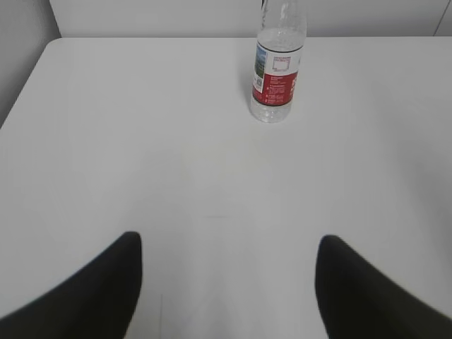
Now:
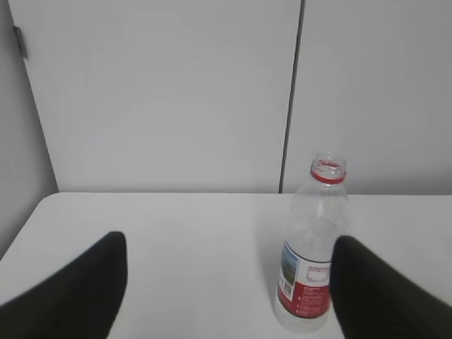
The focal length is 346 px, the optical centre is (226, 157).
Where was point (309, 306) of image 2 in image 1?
[275, 95]
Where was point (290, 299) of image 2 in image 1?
[261, 91]
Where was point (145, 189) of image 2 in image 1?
[139, 37]
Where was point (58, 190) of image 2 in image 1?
[61, 35]
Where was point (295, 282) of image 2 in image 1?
[264, 74]
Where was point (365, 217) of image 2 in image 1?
[331, 52]
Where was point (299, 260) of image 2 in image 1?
[267, 53]
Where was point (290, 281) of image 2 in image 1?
[261, 75]
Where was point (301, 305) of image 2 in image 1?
[269, 94]
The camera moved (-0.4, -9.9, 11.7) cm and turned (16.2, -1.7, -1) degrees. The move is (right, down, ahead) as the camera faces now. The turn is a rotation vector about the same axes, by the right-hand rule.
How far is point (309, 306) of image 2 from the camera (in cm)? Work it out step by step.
Match in image 1: (275, 95)
Lens distortion: small
With the camera's turn undone = (275, 95) rotated by (-16.2, 1.7, 1) degrees = (285, 195)
Disparity in y = 195 - 306 = -111 px
Pixels from centre = 195 - 157 = 38 px
Depth = (focal length × move down - pixels from centre × move ahead) / disparity = (346 × (-9.9) - 38 × 11.7) / (-111) = (-3425.4 - 444.6) / (-111) = -3870 / (-111) = 34.9 cm
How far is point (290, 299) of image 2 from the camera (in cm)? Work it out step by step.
Match in image 1: (261, 91)
Lens distortion: small
With the camera's turn undone = (261, 91) rotated by (-16.2, 1.7, 1) degrees = (271, 190)
Disparity in y = 190 - 299 = -109 px
Pixels from centre = 190 - 157 = 33 px
Depth = (focal length × move down - pixels from centre × move ahead) / disparity = (346 × (-9.9) - 33 × 11.7) / (-109) = (-3425.4 - 386.1) / (-109) = -3811.5 / (-109) = 35.0 cm
